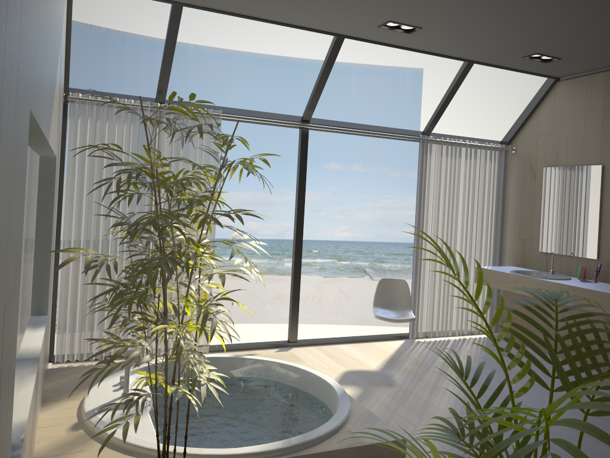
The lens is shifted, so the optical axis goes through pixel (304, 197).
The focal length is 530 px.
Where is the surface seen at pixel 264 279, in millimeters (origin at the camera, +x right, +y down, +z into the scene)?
(-1175, 2396, 15412)

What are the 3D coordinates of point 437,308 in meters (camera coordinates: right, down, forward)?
(1.38, 1.15, 5.47)

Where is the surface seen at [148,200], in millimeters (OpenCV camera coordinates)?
(-1274, 27, 4295)

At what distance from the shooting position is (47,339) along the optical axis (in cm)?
357

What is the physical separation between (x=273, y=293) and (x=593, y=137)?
11619mm

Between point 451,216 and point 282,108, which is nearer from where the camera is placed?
point 451,216

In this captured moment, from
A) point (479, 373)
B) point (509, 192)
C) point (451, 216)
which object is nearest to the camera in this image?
point (479, 373)

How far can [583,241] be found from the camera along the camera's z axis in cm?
498

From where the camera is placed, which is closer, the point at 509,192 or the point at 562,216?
the point at 562,216

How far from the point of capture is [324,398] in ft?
11.7

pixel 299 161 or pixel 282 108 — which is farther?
pixel 282 108

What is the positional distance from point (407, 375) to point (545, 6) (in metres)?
2.93

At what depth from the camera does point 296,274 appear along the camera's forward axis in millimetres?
4951

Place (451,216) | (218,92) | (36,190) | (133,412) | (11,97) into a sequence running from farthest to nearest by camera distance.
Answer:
(218,92) → (451,216) → (133,412) → (36,190) → (11,97)

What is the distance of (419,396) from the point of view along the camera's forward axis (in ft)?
12.6

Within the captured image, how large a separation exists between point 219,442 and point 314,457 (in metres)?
0.59

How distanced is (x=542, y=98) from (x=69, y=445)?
5177mm

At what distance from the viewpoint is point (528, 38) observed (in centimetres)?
418

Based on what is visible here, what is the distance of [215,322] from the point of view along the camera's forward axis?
176 cm

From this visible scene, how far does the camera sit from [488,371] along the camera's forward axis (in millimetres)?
4519

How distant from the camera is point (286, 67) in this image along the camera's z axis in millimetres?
15500

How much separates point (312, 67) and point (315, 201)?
399 cm

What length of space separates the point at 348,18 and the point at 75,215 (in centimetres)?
259
